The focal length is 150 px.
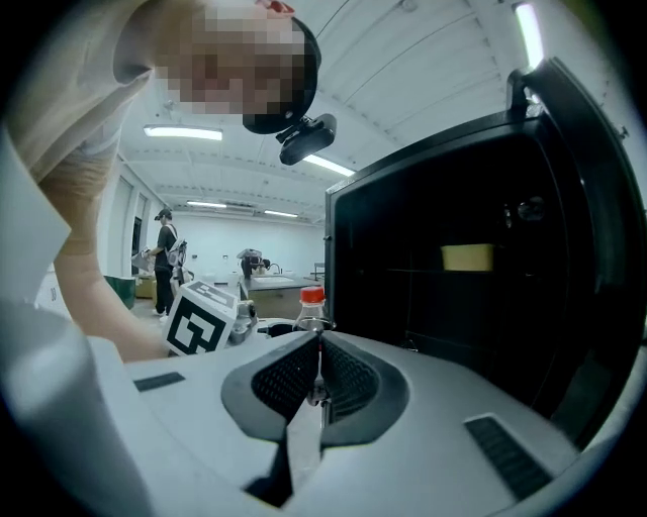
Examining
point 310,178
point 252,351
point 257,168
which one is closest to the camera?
point 252,351

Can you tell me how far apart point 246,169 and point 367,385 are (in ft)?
11.43

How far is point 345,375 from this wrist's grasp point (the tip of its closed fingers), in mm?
41

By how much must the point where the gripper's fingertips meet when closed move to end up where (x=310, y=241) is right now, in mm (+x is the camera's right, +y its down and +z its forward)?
(-358, -538, 5132)

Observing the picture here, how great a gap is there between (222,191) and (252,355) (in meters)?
5.11

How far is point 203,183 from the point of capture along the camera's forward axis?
3214mm

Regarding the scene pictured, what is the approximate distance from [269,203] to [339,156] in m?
2.73

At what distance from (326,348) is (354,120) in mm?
2336

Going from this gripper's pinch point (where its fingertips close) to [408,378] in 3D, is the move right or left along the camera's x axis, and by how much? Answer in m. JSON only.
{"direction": "right", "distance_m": 0.045}

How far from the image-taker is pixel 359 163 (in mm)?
2700

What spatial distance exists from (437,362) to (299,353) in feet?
0.25

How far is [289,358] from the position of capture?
75 mm

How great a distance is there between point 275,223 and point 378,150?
3943 mm

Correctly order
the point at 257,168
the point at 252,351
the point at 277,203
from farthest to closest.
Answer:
the point at 277,203, the point at 257,168, the point at 252,351

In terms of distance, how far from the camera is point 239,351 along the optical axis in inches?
2.75

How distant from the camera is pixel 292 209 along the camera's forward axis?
15.207 ft

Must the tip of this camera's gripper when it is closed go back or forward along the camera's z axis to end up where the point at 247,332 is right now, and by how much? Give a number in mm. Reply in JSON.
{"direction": "forward", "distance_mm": 32}

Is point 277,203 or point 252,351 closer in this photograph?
point 252,351

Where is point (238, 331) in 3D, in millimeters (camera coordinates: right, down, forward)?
(-82, 75, 130)

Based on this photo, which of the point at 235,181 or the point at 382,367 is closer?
the point at 382,367

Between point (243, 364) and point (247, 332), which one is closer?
point (243, 364)

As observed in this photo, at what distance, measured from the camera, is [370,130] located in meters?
1.68

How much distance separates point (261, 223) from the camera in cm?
503.8

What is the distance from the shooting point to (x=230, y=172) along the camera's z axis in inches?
114.54

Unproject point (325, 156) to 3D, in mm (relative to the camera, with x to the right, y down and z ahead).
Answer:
(68, -1862, 2532)

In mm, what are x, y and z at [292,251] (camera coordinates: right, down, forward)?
(-988, -131, 5164)

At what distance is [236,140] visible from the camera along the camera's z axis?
1.98 metres
